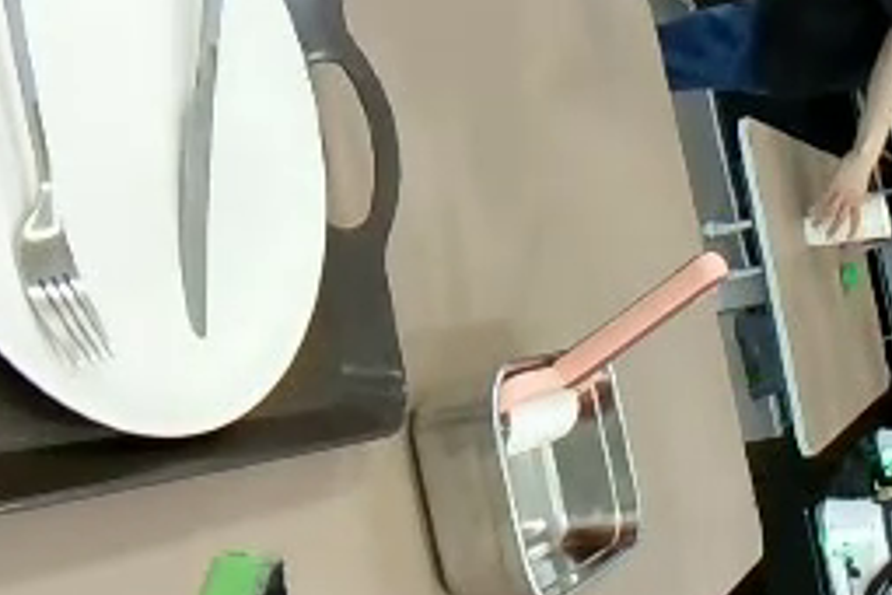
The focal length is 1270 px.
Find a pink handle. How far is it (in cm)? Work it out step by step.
Location: (708, 267)
Edge pixels: (559, 377), (721, 260)
Apparent span = √((721 − 559)² + (377 − 260)²) = 200 px
True span ≈ 10.6 cm
Distance from the camera = focal length × true span ÷ apparent span = 1270 × 10.6 ÷ 200 = 67.3 cm
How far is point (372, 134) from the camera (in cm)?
62.8
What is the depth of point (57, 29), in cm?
42.7
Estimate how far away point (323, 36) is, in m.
0.60
